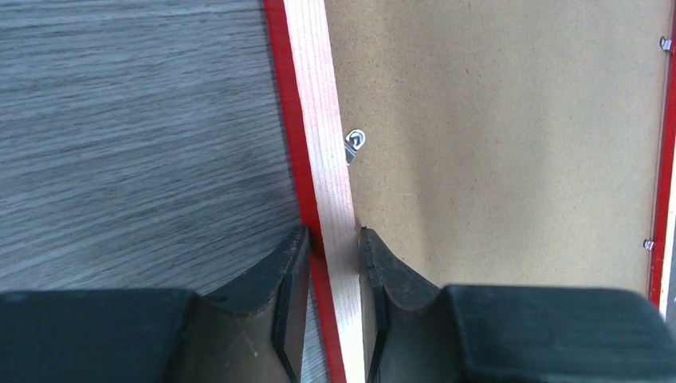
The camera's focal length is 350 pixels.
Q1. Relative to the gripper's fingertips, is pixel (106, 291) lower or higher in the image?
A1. Pixel (106, 291) is lower in the image.

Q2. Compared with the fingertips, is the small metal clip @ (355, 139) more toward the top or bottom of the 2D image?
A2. The small metal clip @ (355, 139) is nearer the top of the 2D image than the fingertips.

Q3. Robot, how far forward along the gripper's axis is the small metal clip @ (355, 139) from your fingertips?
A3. 32 mm from the fingertips.

